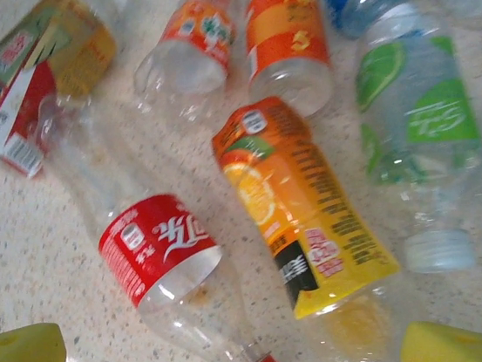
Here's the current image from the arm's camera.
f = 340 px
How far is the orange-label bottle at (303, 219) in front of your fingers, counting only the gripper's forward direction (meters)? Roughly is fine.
0.09 m
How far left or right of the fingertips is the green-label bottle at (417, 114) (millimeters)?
right: 106 mm
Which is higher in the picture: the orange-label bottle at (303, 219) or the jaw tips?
the orange-label bottle at (303, 219)
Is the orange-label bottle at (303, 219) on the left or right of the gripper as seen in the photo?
right
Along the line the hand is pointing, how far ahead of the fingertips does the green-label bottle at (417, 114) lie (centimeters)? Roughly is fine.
13 cm
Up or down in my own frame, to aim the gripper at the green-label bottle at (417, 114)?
up
